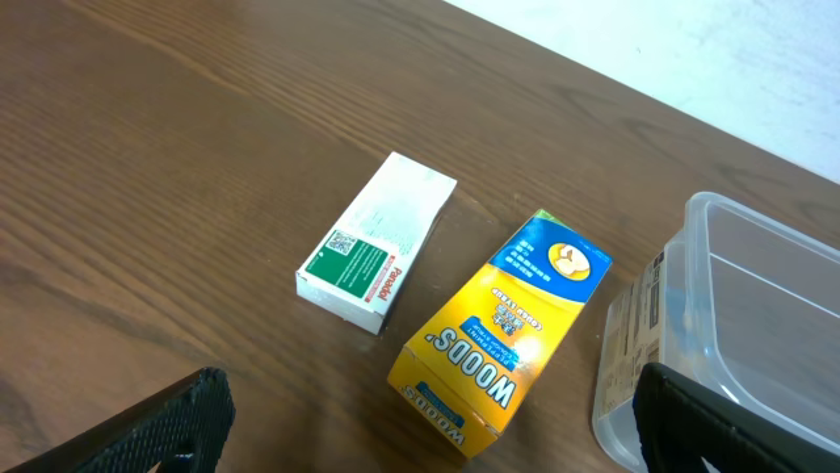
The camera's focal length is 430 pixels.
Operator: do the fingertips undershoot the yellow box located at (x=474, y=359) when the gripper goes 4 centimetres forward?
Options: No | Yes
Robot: Yes
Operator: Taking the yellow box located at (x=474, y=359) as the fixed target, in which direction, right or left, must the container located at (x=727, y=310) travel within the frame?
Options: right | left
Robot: left
